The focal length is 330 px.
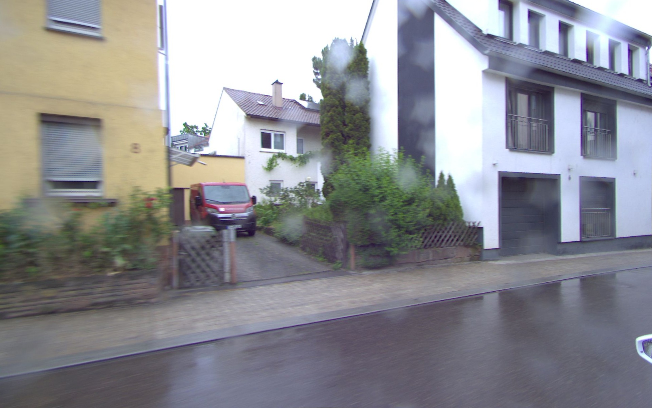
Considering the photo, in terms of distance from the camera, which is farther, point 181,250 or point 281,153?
point 281,153

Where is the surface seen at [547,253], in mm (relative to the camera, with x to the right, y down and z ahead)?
(7305, 1501, 11165)

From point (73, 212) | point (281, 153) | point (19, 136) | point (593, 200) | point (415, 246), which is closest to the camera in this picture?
point (73, 212)

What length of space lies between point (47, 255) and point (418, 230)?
24.3 ft

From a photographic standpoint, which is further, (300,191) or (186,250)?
(300,191)

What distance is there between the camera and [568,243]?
463 inches

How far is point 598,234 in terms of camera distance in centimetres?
1262

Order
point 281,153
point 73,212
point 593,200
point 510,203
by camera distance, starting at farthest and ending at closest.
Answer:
point 281,153
point 593,200
point 510,203
point 73,212

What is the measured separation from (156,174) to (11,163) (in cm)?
197

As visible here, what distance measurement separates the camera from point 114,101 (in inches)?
226

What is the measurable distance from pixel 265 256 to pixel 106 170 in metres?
4.33

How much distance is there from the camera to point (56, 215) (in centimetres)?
512

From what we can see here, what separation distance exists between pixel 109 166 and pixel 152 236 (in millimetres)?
1334

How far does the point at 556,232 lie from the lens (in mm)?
11410

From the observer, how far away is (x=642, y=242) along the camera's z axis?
1407 centimetres

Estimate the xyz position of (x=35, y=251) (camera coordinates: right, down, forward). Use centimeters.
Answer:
(-425, 63, 485)

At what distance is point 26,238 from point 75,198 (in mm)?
835

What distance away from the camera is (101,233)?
521 cm

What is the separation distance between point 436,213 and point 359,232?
2528mm

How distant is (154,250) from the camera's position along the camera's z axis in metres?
5.72

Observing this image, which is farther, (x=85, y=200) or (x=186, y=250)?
(x=186, y=250)

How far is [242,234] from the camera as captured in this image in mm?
12951

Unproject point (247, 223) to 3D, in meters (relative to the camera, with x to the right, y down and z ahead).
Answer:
(-3.07, 0.61, 12.72)
